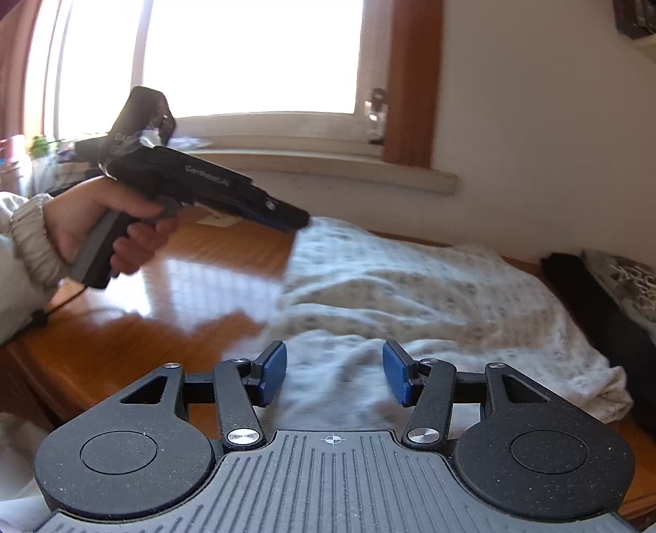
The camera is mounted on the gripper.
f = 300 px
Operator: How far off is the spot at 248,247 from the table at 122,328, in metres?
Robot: 0.197 m
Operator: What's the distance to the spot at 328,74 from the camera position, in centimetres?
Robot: 50.1 cm
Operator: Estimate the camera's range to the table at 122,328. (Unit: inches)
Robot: 8.5 in
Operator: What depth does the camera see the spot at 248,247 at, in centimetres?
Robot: 37.8 cm
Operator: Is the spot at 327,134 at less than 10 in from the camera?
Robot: no
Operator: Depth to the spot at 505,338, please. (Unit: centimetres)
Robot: 21.4 cm
